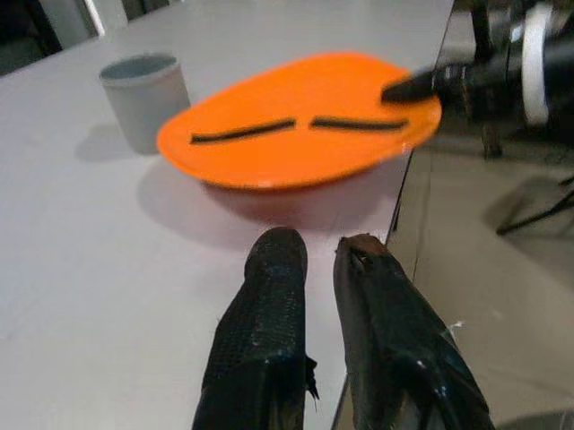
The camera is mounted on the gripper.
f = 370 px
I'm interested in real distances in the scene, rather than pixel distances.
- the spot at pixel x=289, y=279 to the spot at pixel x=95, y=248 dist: 9.9 in
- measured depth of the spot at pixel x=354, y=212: 10.8 in
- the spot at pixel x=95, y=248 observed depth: 10.8 in
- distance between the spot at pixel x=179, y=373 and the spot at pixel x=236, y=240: 3.9 in
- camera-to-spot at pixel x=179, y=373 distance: 7.8 in
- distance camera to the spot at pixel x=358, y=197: 11.2 in
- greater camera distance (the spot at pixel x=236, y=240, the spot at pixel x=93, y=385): the spot at pixel x=236, y=240
